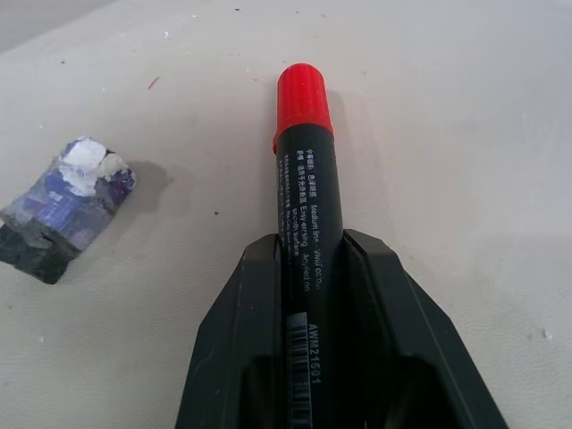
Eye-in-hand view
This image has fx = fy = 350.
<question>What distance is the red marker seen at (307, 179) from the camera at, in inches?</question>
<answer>Roughly 3.7 in.</answer>
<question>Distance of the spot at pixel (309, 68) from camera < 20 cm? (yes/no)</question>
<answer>Yes</answer>
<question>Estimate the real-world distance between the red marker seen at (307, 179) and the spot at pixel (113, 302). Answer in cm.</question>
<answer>Roughly 6.5 cm.</answer>
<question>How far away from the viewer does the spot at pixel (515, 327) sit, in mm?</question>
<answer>Approximately 89 mm.</answer>
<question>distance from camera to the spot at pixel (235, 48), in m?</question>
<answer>Close to 0.144 m.</answer>
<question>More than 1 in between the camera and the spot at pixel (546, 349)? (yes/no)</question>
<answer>Yes</answer>
